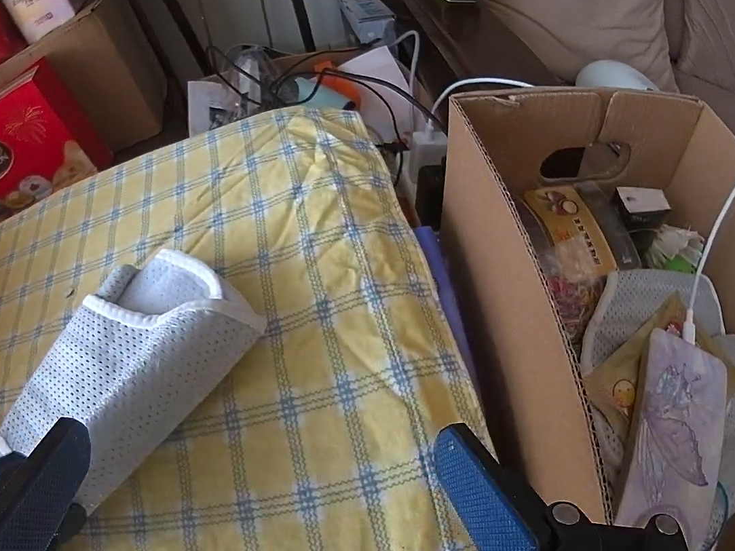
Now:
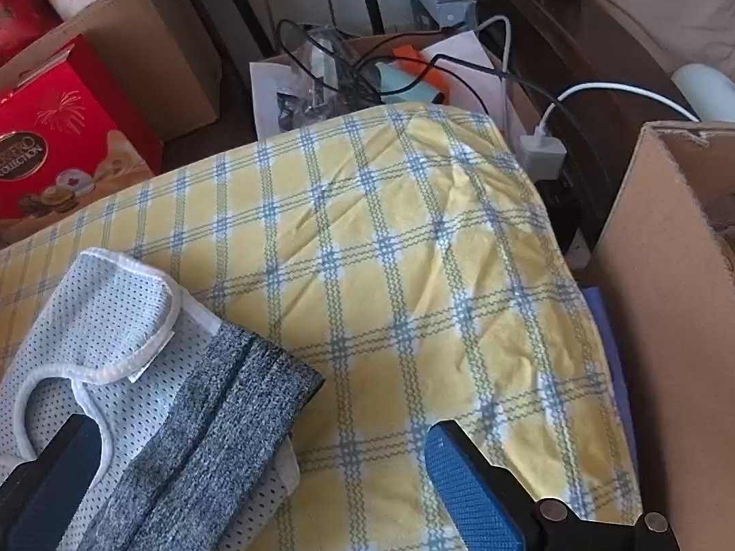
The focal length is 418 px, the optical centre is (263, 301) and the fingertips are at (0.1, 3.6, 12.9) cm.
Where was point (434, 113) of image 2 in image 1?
[311, 113]
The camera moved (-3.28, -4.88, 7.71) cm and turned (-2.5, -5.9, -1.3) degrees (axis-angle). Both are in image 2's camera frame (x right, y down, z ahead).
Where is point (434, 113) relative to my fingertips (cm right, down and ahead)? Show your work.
Same point in image 1: (311, 113)
Lens distortion: too large to triangulate
Depth ~ 22.9 cm
Right of the camera ~ 10.9 cm
Down from the camera ~ -11.9 cm
Offset = (right, down, depth) - fingertips = (10.9, -11.9, 22.9) - (0.1, 3.6, 12.9) = (10.8, -15.5, 10.0) cm
Between the fingers? no
